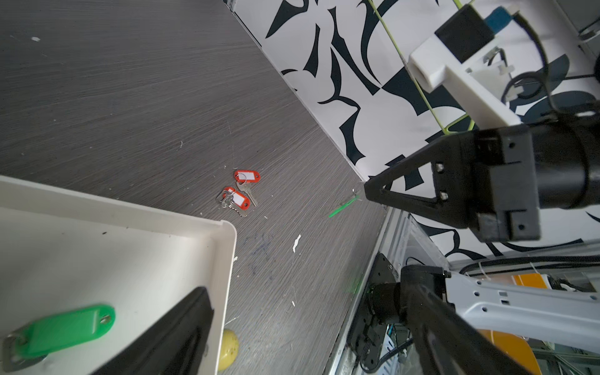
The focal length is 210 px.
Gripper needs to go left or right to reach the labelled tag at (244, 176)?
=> left
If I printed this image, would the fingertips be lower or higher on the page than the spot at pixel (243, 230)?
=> lower
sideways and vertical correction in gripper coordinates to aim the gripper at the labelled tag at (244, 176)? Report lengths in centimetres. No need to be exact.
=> left by 11, down by 8
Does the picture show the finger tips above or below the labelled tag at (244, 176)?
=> below
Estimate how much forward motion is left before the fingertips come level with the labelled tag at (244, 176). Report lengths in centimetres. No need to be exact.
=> 28
